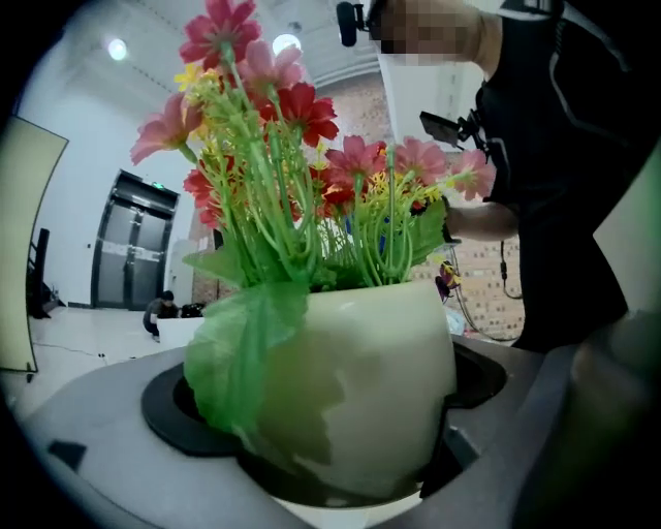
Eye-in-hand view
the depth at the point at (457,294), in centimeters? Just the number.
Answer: 131.3
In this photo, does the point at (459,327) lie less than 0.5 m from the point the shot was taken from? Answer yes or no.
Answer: No
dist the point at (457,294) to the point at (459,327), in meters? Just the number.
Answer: 0.345
